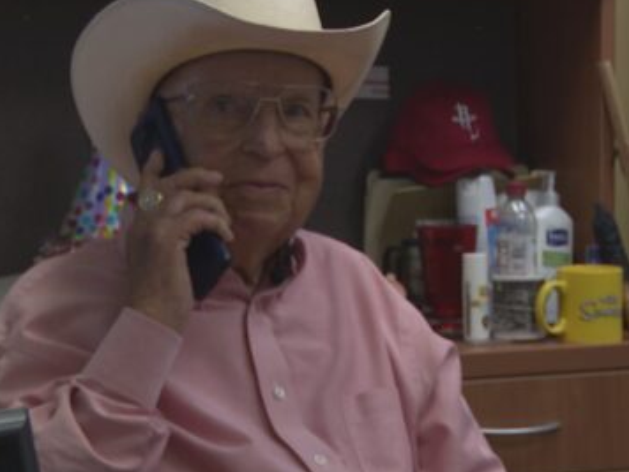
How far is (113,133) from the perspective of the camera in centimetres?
175

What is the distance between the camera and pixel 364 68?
1.76m

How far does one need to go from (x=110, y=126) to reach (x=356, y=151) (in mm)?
1425

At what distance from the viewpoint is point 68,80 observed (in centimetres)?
294

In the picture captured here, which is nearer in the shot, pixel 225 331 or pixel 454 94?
pixel 225 331

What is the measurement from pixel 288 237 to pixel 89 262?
0.25 m

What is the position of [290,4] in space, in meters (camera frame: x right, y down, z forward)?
(-0.03, -0.29, 1.66)

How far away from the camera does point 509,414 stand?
2545mm

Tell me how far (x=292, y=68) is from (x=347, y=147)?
58.3 inches

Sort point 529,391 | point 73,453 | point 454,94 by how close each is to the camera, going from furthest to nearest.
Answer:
point 454,94 → point 529,391 → point 73,453

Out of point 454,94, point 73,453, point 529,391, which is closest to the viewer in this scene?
point 73,453

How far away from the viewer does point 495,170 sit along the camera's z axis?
2932 mm

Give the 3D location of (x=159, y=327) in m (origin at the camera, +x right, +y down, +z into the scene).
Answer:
(-0.16, 0.10, 1.42)

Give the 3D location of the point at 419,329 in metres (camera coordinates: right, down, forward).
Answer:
(0.14, 0.12, 1.72)

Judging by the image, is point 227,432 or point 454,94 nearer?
point 227,432

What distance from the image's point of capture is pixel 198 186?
5.07 ft

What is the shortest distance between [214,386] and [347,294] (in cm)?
25

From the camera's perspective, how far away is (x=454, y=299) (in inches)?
107

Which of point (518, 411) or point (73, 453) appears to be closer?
point (73, 453)

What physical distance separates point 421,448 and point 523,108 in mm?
1667

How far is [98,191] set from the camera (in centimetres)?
274

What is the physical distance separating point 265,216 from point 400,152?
1443 millimetres

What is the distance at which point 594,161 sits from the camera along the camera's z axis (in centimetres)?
288
